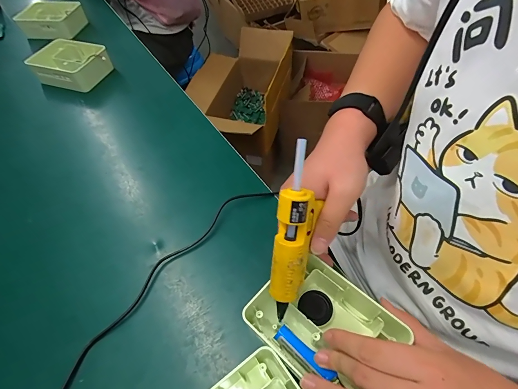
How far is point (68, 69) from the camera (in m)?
0.636
